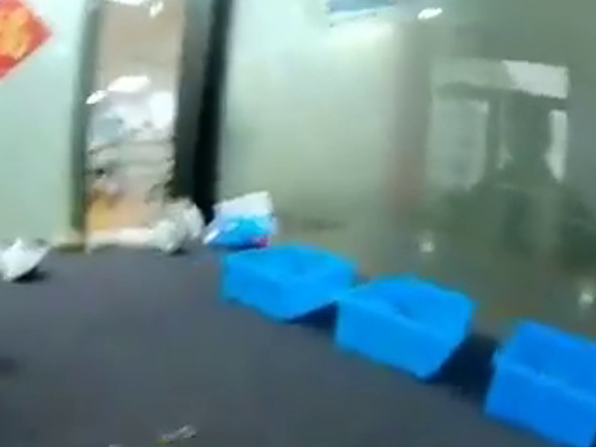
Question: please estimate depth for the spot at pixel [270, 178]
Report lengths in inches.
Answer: 34.3 inches

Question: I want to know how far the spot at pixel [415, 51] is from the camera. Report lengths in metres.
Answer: 0.631 metres

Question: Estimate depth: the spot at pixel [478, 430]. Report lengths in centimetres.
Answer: 26.7 centimetres

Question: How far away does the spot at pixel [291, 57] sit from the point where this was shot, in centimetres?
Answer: 81.1 centimetres

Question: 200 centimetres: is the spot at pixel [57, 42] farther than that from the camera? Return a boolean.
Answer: false

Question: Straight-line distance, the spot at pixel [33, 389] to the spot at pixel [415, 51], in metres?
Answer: 0.707 metres

